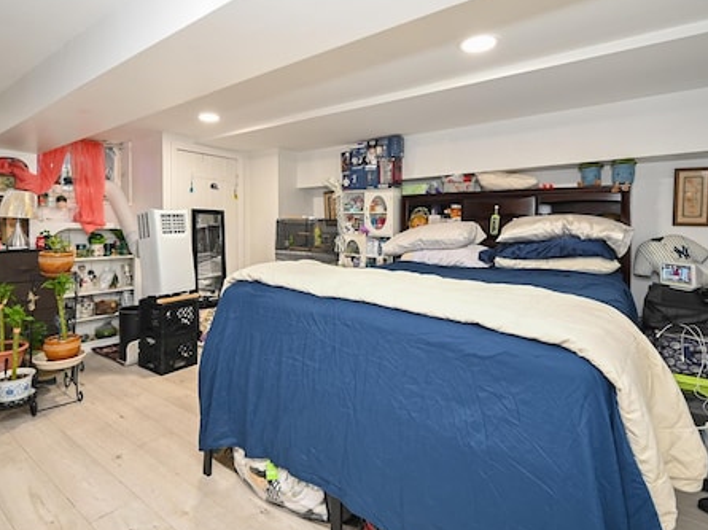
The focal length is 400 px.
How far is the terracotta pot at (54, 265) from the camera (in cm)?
301.6
